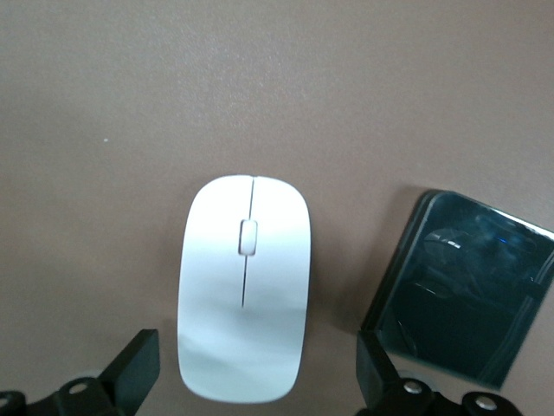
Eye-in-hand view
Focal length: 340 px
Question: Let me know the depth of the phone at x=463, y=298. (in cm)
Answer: 16.5 cm.

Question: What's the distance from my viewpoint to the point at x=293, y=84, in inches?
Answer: 6.4 in.

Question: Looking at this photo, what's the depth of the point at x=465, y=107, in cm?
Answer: 16.8 cm.

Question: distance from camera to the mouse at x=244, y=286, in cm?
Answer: 16.1 cm.

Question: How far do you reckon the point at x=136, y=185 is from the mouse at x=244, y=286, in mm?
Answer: 73 mm.

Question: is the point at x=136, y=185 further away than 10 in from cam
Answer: No.

